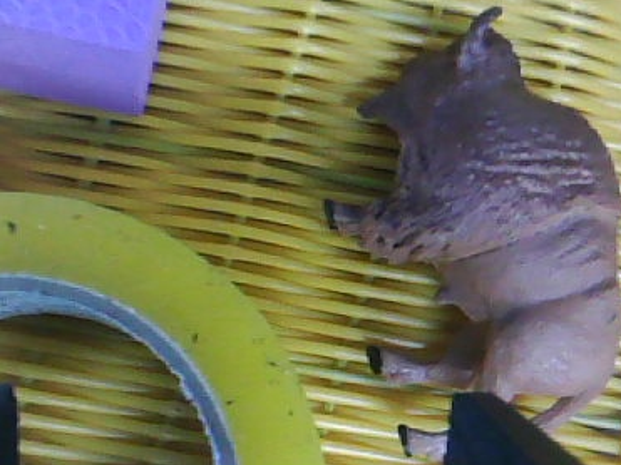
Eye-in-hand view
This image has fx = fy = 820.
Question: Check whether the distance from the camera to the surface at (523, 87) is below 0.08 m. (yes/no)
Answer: No

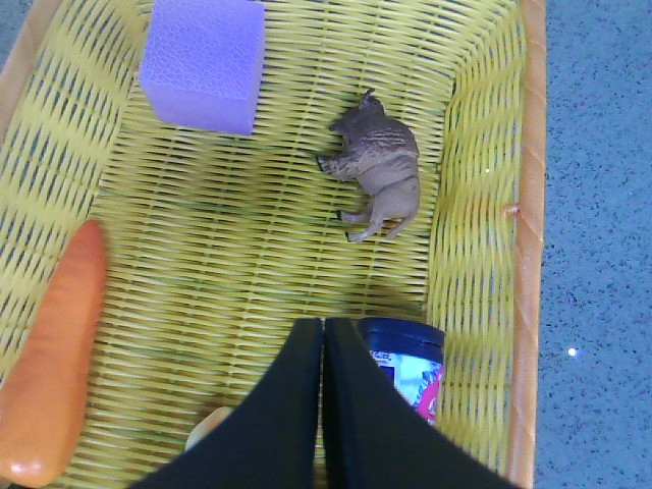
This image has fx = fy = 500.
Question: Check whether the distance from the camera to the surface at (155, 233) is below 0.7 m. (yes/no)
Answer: Yes

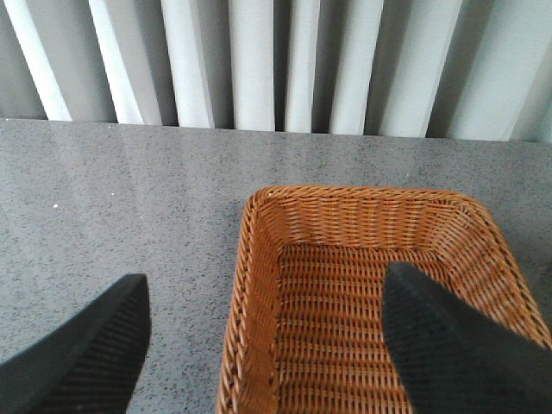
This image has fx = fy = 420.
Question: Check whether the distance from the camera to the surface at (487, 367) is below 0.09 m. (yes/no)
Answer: Yes

